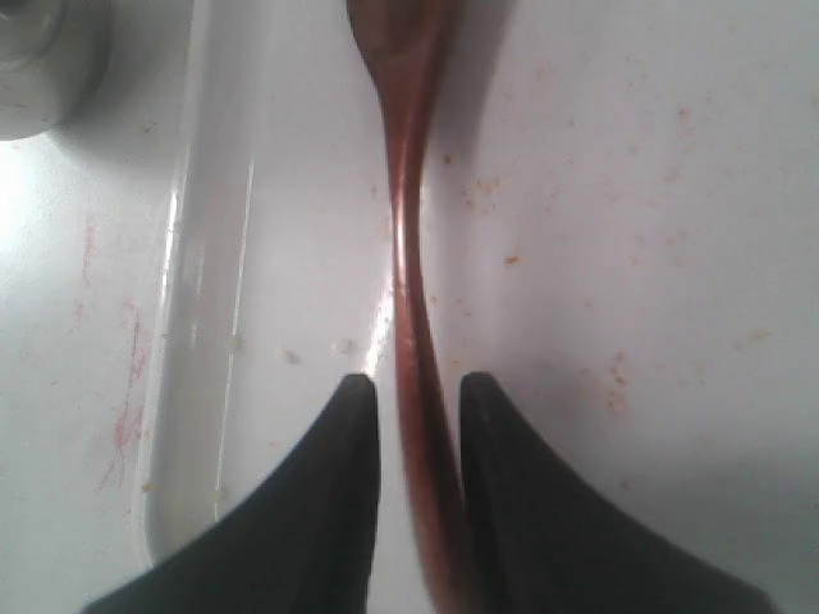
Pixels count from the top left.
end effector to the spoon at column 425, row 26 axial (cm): 4.3
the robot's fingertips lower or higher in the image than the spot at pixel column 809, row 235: lower
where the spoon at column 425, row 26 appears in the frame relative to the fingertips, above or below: above
